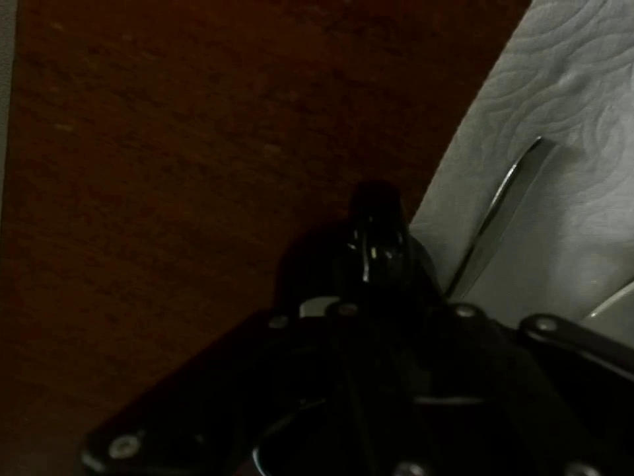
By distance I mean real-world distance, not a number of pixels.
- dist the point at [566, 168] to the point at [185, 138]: 17.1 centimetres
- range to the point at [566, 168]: 21.9 centimetres
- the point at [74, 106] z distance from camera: 21.7 centimetres
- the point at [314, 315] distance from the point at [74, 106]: 16.0 centimetres
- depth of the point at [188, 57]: 20.5 centimetres
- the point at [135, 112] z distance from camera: 21.7 centimetres
